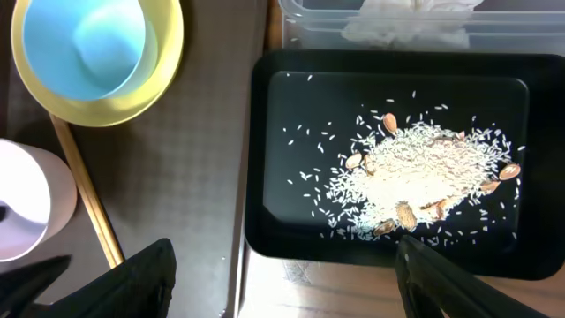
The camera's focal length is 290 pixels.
Counting only the direction the gripper points, the black tray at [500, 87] is ahead of the jaw tips by 203 millimetres.
The fingertips would draw even with the white cup after a forward move of 200 millimetres.
Seen from the wrist camera, the round yellow plate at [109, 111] is offset from the fingertips by 181 millimetres left.
Along where the gripper points, the separation between its tips and the round yellow plate is 219 millimetres.
